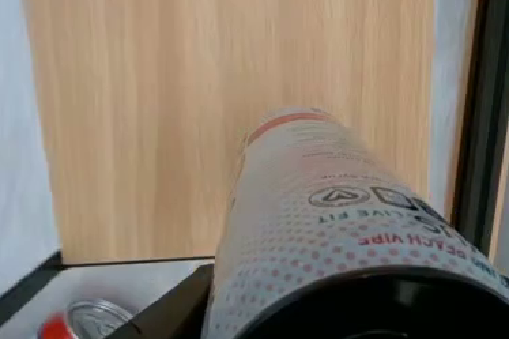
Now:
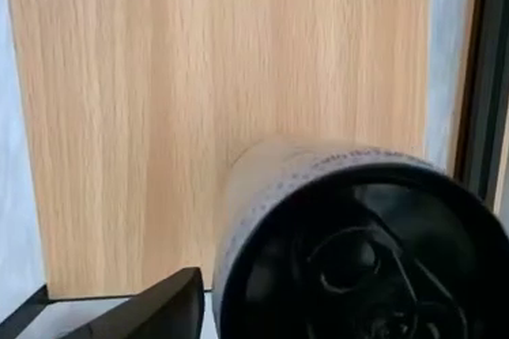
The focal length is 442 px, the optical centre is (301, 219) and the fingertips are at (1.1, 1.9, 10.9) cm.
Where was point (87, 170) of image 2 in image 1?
[98, 140]
